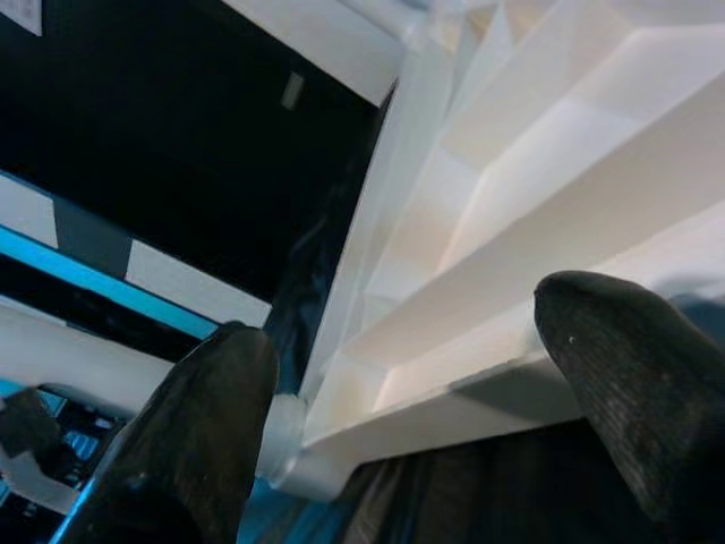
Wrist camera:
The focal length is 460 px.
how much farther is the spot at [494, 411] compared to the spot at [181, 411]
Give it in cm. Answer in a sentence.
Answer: The depth offset of the spot at [494, 411] relative to the spot at [181, 411] is 9.1 cm.
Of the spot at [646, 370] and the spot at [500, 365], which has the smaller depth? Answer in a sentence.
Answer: When the spot at [646, 370] and the spot at [500, 365] are compared by distance to the camera, the closer is the spot at [646, 370].
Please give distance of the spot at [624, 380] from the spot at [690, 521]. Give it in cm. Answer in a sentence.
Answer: From the spot at [624, 380] to the spot at [690, 521] it is 1.9 cm.
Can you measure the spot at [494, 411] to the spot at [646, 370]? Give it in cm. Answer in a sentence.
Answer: The Euclidean distance from the spot at [494, 411] to the spot at [646, 370] measures 9.6 cm.
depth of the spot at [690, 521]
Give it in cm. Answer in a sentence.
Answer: The spot at [690, 521] has a depth from the camera of 6.1 cm.
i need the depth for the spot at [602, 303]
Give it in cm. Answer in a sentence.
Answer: The photo places the spot at [602, 303] at a depth of 7.8 cm.
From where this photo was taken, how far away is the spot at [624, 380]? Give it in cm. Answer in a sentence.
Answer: The z-distance from the camera to the spot at [624, 380] is 7.2 cm.
